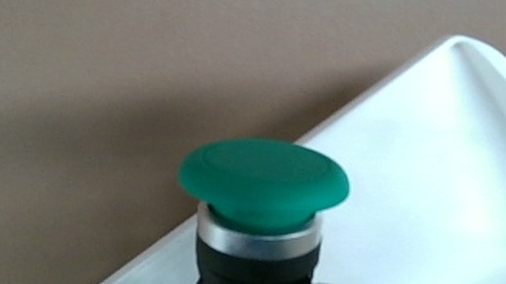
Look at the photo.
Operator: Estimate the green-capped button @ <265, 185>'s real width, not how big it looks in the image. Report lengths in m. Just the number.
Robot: 0.04
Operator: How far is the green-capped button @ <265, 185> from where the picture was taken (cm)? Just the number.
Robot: 12
